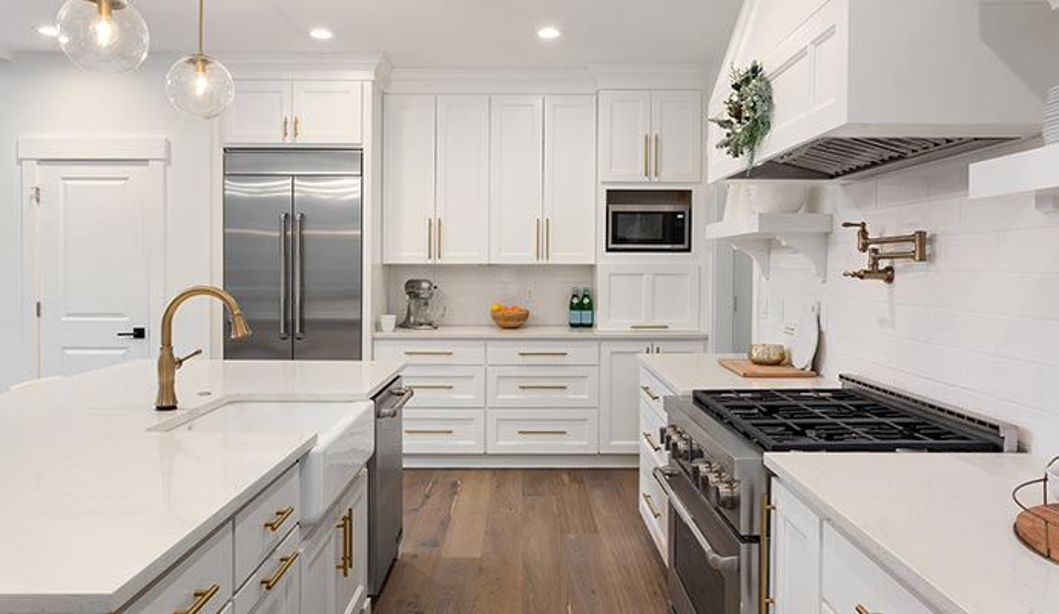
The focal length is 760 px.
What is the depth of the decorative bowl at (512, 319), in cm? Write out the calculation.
Edge pixels: (492, 319), (529, 315)
Real size ~ 25.2 cm
Size in pixels = sqrt((529 - 492)**2 + (319 - 315)**2) = 37 px
Depth = focal length * real size / size in pixels = 760 * 25.2 / 37 = 517.6 cm
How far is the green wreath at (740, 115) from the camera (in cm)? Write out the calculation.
Edge pixels: (761, 63), (721, 151)
Real size ~ 31.0 cm
Size in pixels = sqrt((761 - 721)**2 + (151 - 63)**2) = 97 px
Depth = focal length * real size / size in pixels = 760 * 31.0 / 97 = 242.9 cm
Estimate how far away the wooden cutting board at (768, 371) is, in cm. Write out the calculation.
Edge pixels: (717, 362), (816, 376)
Real size ~ 39.4 cm
Size in pixels = sqrt((816 - 717)**2 + (376 - 362)**2) = 100 px
Depth = focal length * real size / size in pixels = 760 * 39.4 / 100 = 299.4 cm
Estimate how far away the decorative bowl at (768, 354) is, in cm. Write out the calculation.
Edge pixels: (747, 354), (788, 354)
Real size ~ 17.1 cm
Size in pixels = 788 - 747 = 41 px
Depth = focal length * real size / size in pixels = 760 * 17.1 / 41 = 317.0 cm
